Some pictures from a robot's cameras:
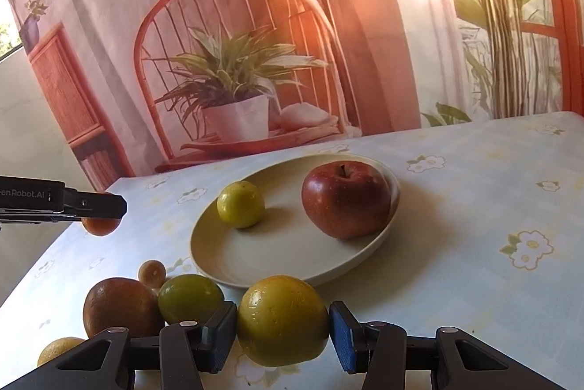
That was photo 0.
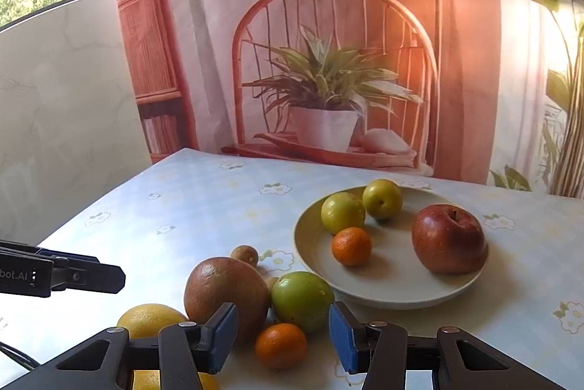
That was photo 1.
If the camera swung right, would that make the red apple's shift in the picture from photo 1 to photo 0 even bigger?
yes

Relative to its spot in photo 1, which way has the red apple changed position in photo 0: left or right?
left

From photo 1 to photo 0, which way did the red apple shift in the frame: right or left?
left

